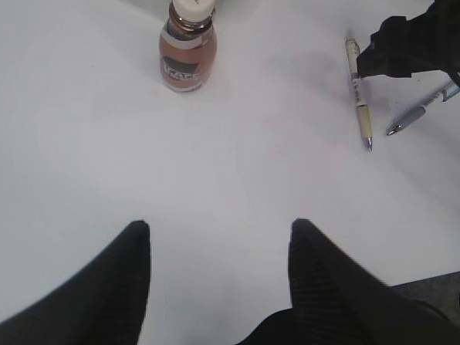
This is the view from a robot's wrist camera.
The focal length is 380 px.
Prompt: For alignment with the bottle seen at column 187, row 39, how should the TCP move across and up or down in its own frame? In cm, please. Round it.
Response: Shift 3 cm to the left and 4 cm up.

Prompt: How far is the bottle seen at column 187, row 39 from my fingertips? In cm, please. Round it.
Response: That's about 24 cm.

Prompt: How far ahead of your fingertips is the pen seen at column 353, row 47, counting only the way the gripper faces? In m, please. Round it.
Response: 0.38 m from the fingertips.

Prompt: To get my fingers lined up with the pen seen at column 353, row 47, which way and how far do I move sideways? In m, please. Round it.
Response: 0.17 m to the right or so.

